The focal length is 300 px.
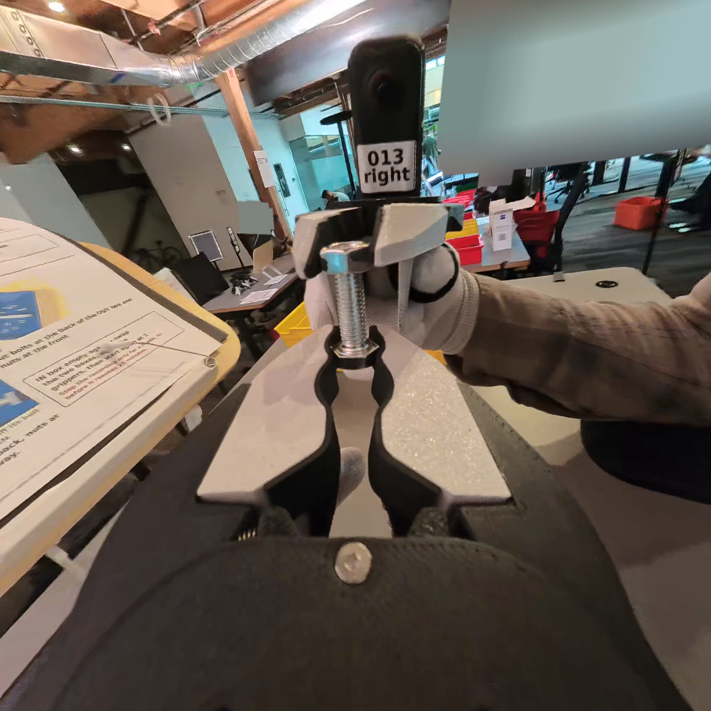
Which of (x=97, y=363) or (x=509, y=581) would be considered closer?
(x=509, y=581)

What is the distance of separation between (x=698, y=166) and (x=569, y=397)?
6.196m

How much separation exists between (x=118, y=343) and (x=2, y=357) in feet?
0.248

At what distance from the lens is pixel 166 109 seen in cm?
418.1

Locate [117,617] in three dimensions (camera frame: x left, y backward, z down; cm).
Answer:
(3.7, -4.6, 4.1)

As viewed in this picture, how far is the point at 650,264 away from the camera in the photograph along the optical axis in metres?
2.810

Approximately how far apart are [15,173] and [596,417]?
7450mm

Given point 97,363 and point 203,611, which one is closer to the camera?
point 203,611

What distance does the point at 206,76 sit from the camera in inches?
133.07

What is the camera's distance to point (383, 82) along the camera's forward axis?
0.571 feet

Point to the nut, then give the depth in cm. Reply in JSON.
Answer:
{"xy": [352, 349], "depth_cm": 10.7}

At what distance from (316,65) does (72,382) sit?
464.4cm

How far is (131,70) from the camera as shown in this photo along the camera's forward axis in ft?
9.149

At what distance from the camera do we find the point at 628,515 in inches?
10.26

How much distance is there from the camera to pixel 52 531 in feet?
0.631

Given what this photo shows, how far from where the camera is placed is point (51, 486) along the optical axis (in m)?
0.206

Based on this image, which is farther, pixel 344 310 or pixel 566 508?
pixel 344 310

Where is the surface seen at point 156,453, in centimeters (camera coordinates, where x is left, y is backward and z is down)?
(152.5, -228.9, 74.9)
